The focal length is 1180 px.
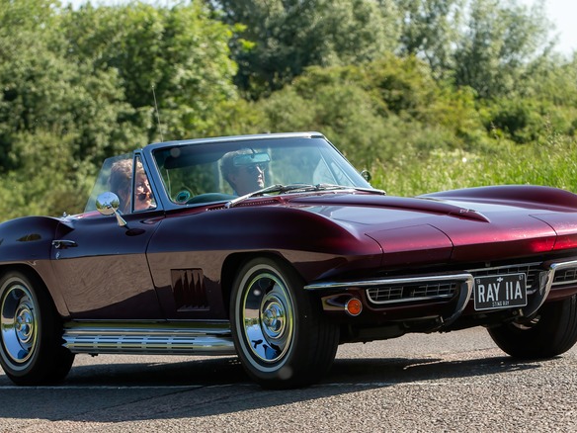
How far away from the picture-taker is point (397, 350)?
869cm

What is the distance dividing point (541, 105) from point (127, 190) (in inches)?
1771

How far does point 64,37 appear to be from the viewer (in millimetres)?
47109

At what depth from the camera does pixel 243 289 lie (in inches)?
257

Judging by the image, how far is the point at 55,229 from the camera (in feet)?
26.9

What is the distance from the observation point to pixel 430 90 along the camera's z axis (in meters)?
50.7

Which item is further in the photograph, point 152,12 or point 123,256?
point 152,12

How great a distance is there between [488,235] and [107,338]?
8.91 feet

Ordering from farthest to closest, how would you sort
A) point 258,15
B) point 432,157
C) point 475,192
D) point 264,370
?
point 258,15 → point 432,157 → point 475,192 → point 264,370

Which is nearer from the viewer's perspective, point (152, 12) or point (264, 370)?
point (264, 370)

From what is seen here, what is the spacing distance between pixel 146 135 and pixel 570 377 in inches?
1538

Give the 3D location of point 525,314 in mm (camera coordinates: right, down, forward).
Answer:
(1283, 533, 6424)

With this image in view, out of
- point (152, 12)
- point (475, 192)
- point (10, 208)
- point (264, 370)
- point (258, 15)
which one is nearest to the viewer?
point (264, 370)

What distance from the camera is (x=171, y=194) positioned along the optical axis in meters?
7.60

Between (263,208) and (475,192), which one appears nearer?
(263,208)

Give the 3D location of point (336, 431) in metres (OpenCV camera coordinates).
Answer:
(0.21, 0.94, 5.18)

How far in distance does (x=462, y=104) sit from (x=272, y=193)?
51230mm

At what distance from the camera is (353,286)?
19.4 feet

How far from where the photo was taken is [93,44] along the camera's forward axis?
4598cm

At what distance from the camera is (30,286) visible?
27.1ft

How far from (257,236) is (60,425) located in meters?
1.41

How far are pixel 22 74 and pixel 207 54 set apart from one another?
30.1 feet

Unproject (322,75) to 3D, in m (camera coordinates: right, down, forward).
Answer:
(1.45, -5.99, 50.40)
